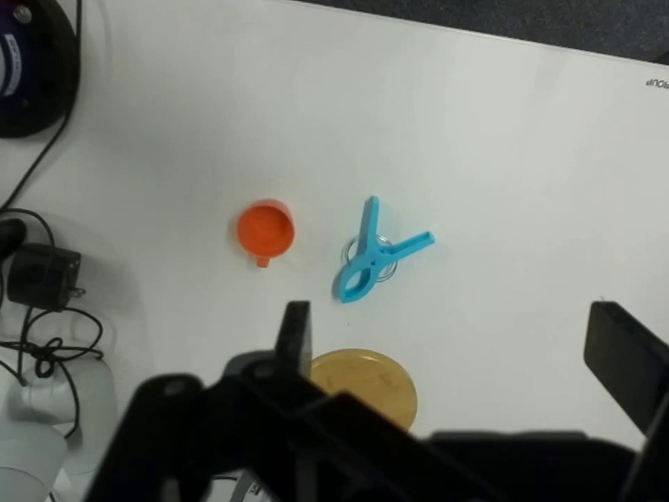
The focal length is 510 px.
the orange cup at pixel column 266, row 232 grip opening (cm): 6.1
camera range to the orange cup at pixel column 266, row 232 (cm): 51.3
camera range to the blue clamp at pixel column 375, row 256 (cm): 54.3
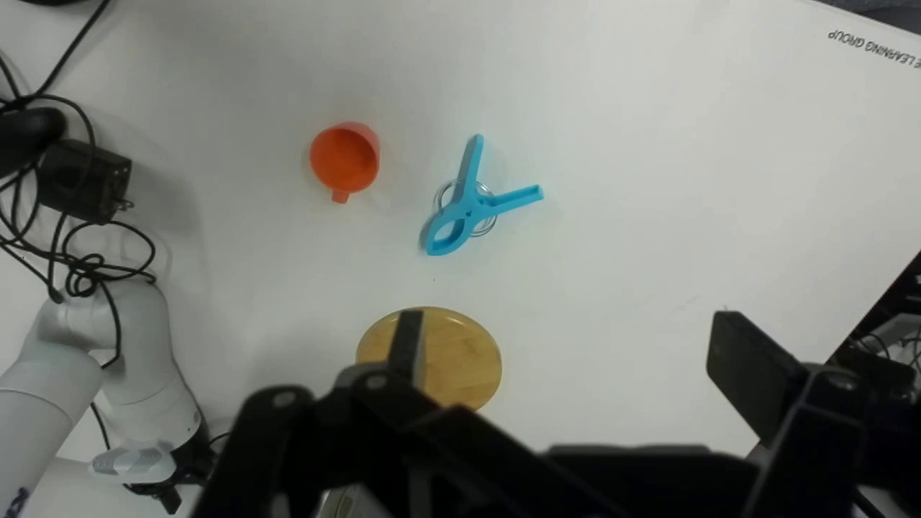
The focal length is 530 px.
camera range to the orange cup at pixel column 347, row 144 (cm): 43.9
camera range to the blue clamp at pixel column 475, row 207 (cm): 47.9
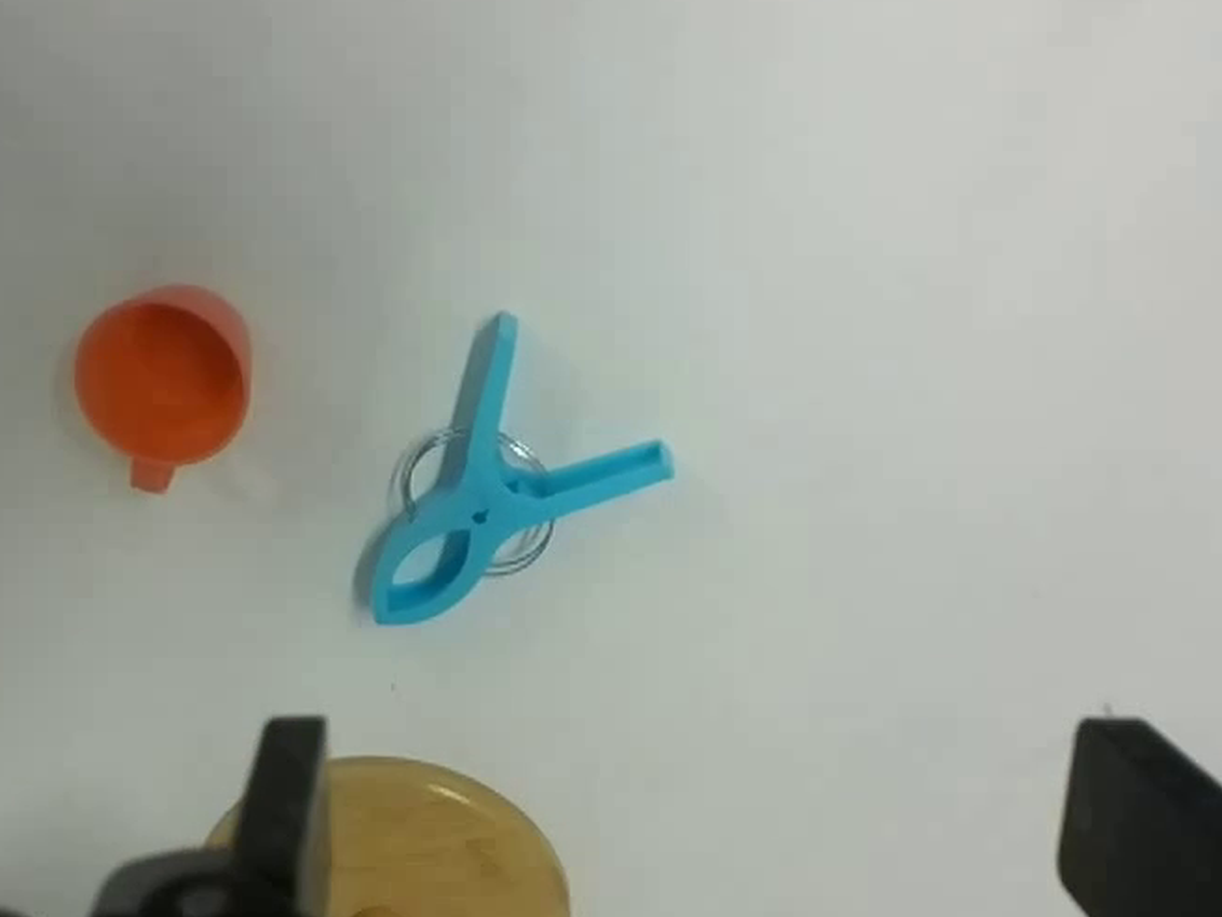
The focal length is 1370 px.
camera range to the orange cup at pixel column 161, row 356 (cm): 44.9
camera range to the blue clamp at pixel column 490, row 502 (cm): 48.1
